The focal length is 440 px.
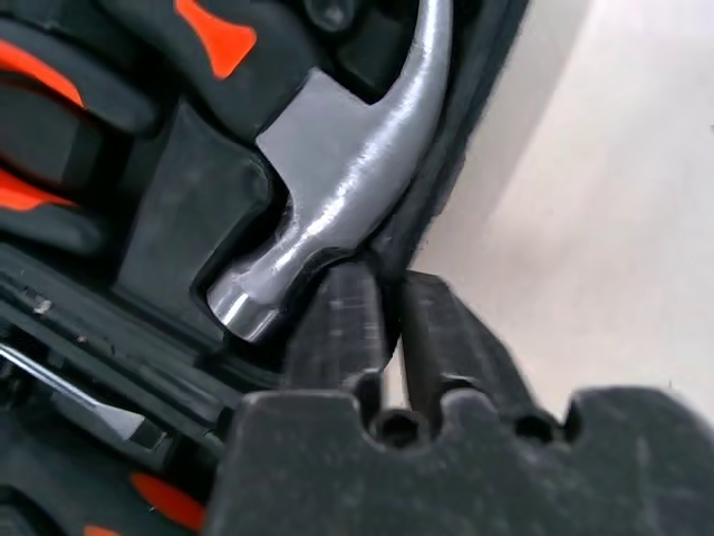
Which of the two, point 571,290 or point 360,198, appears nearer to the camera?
point 360,198

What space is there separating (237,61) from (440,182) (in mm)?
54

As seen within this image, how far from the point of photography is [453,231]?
0.123 metres

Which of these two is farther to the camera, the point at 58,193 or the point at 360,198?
the point at 58,193

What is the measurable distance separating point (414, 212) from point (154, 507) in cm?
10.6

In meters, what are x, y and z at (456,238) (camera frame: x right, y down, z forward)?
(0.029, -0.007, 0.123)

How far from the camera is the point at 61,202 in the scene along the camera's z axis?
114 mm

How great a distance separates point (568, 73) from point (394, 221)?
64 mm

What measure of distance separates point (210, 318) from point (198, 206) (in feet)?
0.092

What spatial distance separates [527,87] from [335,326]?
86mm

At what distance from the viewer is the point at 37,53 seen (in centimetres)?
10.7

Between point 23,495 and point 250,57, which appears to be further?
point 23,495

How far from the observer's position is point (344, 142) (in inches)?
3.83

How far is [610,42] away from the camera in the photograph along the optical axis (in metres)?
0.112

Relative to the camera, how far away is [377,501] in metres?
0.044

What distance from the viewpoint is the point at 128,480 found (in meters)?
0.124

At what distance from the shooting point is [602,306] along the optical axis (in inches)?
4.53

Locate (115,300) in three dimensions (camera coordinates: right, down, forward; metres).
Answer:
(-0.061, 0.010, 0.112)

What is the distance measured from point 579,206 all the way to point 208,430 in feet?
0.358

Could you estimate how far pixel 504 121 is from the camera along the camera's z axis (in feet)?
0.390

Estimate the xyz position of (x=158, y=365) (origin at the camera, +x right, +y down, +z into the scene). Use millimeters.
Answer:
(-48, 25, 108)
